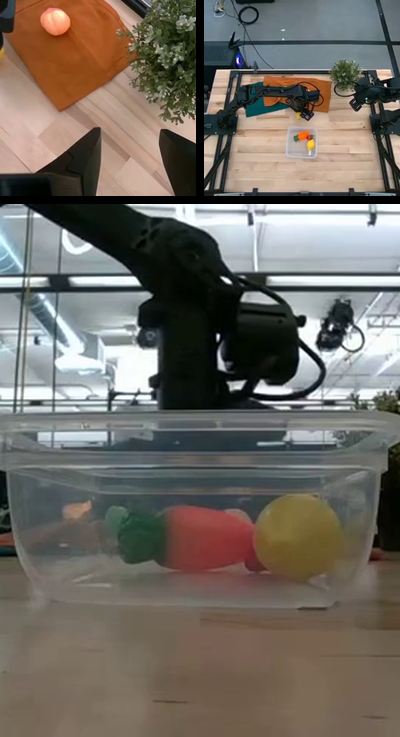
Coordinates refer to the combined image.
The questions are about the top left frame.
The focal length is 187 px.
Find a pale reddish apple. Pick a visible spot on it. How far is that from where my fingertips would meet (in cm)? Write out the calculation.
Where the fingertips would meet: pixel (128, 136), depth ≈ 10.9 cm
Pale reddish apple: pixel (55, 21), depth ≈ 35.4 cm
Forward = object depth - fingertip depth = 35.4 - 10.9 = 24.5 cm
Right of the fingertips ≈ -11.6 cm
Down from the fingertips ≈ -17.7 cm
Distance = sqrt(forward^2 + right^2 + down^2) = sqrt(24.5^2 + (-11.6)^2 + (-17.7)^2) = 32.4 cm
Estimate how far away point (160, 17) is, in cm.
23.8
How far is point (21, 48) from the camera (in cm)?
37.7
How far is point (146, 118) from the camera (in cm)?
37.2
